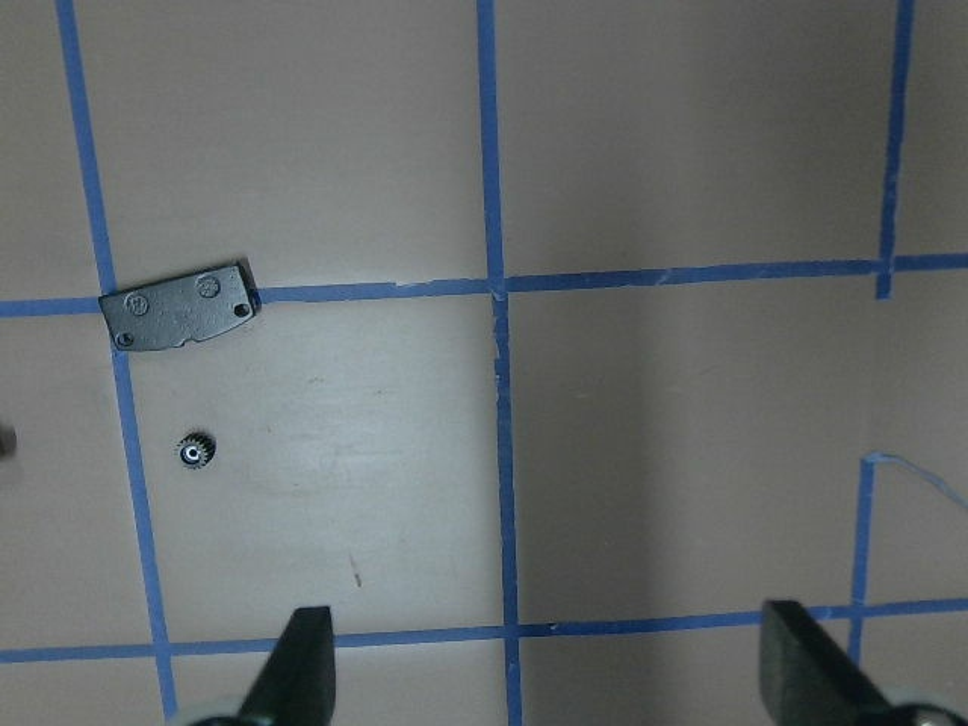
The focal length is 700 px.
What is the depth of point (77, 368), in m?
0.443
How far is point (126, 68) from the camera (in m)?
0.408
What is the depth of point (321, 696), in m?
0.135
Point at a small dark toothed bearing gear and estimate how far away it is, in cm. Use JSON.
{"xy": [197, 449], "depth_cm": 44.6}
